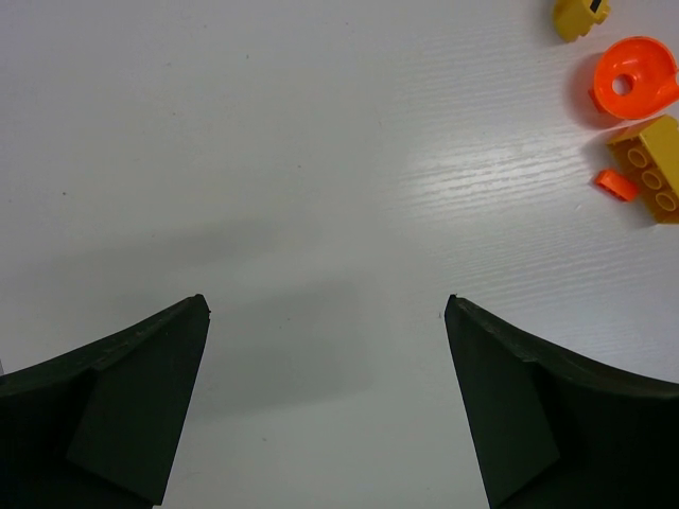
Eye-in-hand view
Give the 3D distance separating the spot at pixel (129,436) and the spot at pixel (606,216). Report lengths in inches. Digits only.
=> 11.2
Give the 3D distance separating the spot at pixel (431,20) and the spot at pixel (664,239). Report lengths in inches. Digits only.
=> 8.1
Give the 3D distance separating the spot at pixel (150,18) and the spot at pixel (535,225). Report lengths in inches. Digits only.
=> 11.0
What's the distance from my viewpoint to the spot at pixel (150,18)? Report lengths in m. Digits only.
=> 0.261
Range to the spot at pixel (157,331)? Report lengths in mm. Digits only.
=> 111
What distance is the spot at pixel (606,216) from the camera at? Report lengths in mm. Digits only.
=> 265
